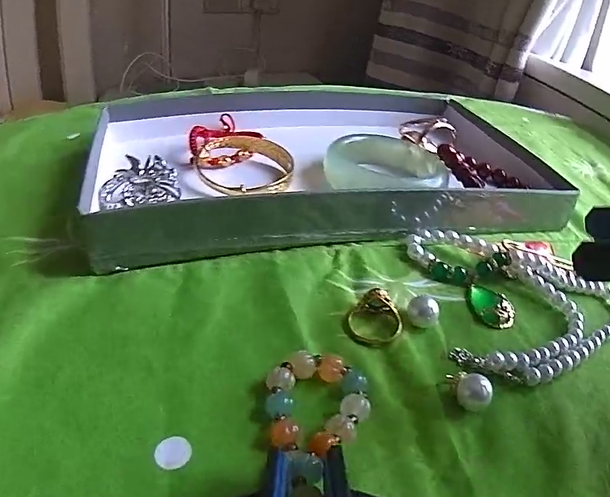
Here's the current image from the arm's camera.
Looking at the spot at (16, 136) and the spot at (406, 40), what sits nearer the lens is the spot at (16, 136).
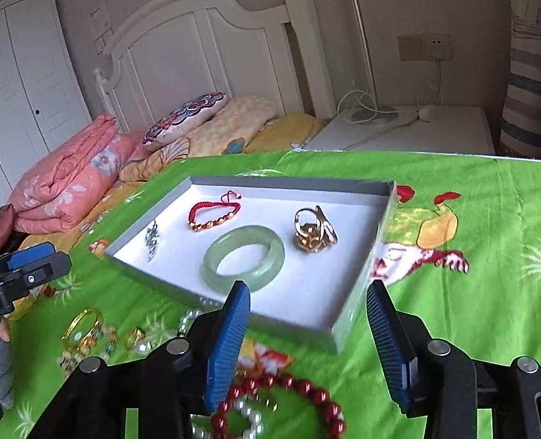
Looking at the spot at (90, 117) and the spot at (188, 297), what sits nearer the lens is the spot at (188, 297).
